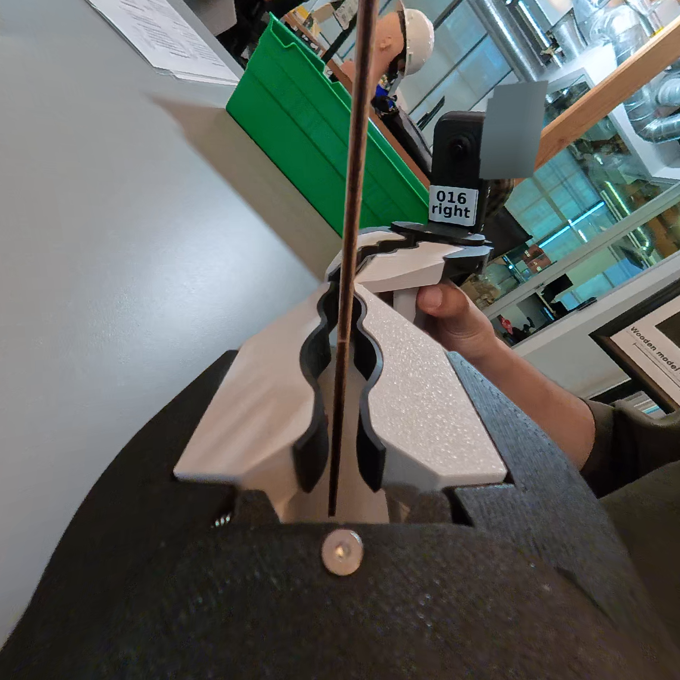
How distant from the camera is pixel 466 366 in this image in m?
0.090

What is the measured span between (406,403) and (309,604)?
0.139 feet

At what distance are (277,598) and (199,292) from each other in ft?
0.559

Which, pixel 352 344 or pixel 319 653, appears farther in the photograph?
pixel 352 344

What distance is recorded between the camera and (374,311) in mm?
111

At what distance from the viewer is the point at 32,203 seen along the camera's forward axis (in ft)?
0.481

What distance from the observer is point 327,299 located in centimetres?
11.9

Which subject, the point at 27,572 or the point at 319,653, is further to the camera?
the point at 27,572

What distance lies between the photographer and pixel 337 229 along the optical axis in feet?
1.371

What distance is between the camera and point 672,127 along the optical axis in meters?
2.760

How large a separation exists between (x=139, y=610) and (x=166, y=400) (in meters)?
0.107

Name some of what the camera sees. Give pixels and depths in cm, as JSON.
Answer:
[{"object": "green bin", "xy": [315, 126], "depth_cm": 35.9}, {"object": "wooden sheet", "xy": [360, 117], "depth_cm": 7.4}]

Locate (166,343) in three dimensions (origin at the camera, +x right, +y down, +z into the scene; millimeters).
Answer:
(-78, 0, 159)

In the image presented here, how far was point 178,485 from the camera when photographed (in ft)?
0.214

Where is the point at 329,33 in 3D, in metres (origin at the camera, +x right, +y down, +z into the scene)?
(-0.146, -4.179, 4.391)

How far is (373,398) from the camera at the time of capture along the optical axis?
8.1 centimetres

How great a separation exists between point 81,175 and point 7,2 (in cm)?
14.7

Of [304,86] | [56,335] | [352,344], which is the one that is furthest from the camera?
[304,86]
